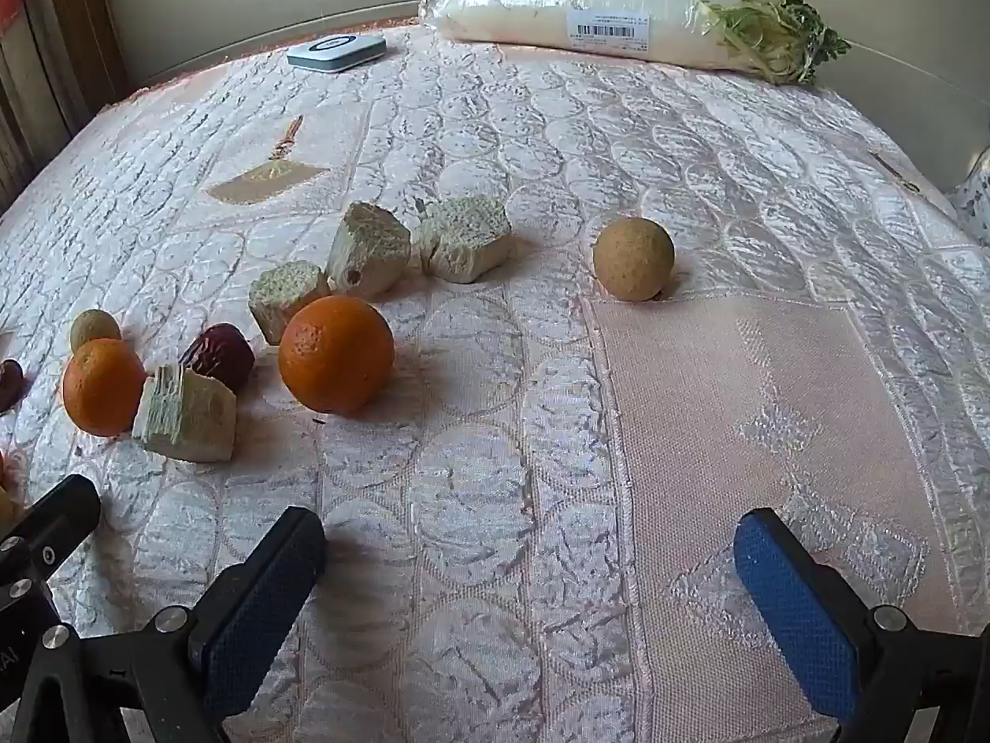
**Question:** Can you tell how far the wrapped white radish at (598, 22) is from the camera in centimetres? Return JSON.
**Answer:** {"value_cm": 27.8}

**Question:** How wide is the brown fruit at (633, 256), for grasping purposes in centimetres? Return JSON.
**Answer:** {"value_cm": 2.6}

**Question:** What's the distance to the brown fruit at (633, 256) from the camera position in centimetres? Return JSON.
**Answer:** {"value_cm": 14.2}

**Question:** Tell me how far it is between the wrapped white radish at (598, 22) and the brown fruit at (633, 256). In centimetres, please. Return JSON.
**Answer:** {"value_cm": 25.9}

